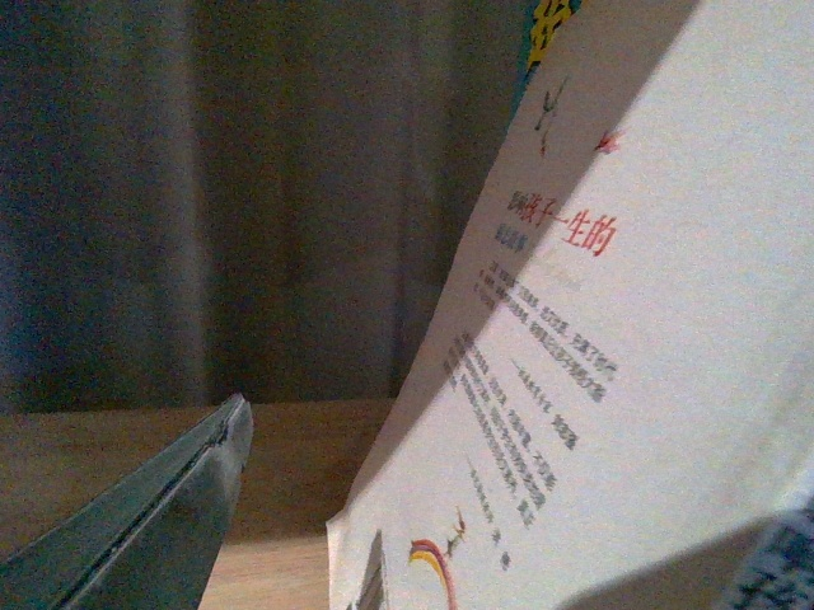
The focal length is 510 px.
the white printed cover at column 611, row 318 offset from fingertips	2.5 cm to the right, then 2.7 cm up, then 0.5 cm back
